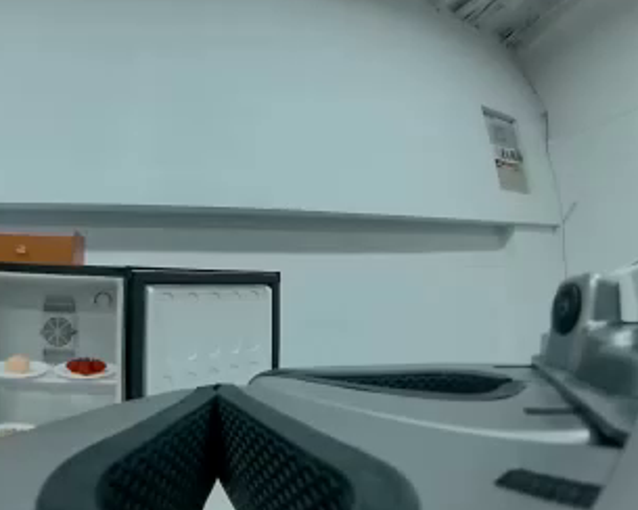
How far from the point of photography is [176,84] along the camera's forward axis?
1081mm

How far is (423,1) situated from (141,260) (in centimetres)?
262.5

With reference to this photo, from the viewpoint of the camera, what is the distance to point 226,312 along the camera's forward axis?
736 millimetres

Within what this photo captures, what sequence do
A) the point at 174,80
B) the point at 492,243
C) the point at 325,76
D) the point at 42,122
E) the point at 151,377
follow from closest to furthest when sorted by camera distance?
the point at 151,377 → the point at 42,122 → the point at 174,80 → the point at 325,76 → the point at 492,243

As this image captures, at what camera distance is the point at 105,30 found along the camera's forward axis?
0.942 meters

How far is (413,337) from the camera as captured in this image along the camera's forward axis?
1.708 m

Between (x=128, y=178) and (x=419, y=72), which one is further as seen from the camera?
(x=419, y=72)

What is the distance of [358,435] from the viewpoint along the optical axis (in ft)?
0.274

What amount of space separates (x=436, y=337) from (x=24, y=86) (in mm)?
2319

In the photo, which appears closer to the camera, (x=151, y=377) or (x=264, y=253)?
(x=151, y=377)

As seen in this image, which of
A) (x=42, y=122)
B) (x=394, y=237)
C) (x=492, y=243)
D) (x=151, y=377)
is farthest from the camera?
(x=492, y=243)

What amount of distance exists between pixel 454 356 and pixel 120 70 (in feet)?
7.317

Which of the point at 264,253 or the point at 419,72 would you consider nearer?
the point at 264,253

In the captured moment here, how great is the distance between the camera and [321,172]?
53.53 inches

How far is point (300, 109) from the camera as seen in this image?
134.8cm

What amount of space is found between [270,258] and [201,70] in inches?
34.25

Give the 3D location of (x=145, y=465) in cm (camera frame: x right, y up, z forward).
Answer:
(-3.9, -5.4, 6.3)

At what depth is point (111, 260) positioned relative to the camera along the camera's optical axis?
101.2cm

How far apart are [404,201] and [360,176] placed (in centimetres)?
26.7

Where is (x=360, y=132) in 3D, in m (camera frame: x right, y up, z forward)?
(0.218, 0.576, 1.498)

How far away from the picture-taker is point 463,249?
196.0 centimetres

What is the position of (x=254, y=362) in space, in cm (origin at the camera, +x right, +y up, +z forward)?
(-15.5, -27.9, 78.5)

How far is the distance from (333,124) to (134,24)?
1018 mm
